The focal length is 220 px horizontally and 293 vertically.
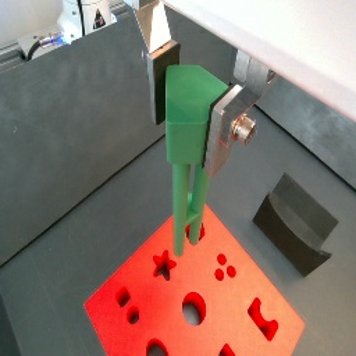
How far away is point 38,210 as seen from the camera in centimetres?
37.3

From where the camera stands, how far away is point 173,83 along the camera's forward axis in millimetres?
132

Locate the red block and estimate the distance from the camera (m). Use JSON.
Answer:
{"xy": [209, 306], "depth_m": 0.314}

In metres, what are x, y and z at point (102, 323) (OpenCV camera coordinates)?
(-0.097, 0.147, 0.294)

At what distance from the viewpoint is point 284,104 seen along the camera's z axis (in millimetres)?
545

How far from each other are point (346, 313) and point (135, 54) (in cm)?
51.6

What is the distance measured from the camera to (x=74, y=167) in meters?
0.398

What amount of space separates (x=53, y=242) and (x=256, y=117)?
52.7cm

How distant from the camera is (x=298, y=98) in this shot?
1.685ft

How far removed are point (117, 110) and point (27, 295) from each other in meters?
0.289

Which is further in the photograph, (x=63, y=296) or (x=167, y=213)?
(x=167, y=213)

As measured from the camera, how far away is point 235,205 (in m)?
0.454

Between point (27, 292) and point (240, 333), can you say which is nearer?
point (240, 333)

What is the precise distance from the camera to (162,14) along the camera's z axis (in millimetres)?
129

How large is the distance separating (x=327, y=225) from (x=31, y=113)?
21.08 inches

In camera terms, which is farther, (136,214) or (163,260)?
(136,214)

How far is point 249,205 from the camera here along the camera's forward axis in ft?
1.498

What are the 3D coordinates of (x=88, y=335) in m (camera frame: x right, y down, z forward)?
(-0.131, 0.179, 0.330)
